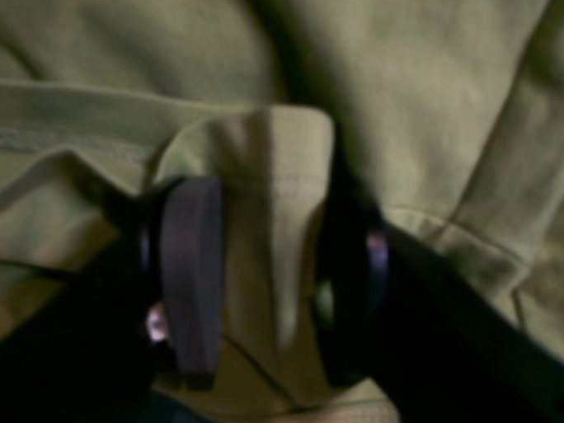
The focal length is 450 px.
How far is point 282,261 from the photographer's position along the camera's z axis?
3.97 inches

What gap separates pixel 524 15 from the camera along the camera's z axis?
0.105 metres

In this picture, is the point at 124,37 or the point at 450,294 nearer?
the point at 450,294

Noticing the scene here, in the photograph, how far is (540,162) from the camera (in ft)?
0.348

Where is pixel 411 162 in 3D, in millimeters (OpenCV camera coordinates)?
(30, -11, 107)

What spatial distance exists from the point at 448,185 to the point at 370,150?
21 millimetres

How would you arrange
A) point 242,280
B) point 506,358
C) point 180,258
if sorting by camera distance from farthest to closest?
point 242,280
point 180,258
point 506,358

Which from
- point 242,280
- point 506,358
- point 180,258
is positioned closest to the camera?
point 506,358

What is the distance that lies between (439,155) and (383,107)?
18 millimetres

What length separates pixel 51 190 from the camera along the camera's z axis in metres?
0.112

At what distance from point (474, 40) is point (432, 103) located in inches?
0.66

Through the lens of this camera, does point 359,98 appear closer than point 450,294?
No

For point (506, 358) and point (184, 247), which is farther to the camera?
point (184, 247)

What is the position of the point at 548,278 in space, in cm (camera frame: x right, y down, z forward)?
(6.5, 1.7, 11.1)

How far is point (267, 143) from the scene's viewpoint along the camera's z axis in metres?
0.101

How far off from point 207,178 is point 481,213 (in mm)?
65

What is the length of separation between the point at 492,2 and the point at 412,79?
24 mm

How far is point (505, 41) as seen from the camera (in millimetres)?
106

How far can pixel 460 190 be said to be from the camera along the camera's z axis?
0.360 ft

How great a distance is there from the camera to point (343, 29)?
103mm

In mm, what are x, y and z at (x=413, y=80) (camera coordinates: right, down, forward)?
(30, -30, 105)

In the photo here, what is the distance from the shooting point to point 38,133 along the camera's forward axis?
11.2 cm

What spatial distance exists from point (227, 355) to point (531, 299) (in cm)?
7.7
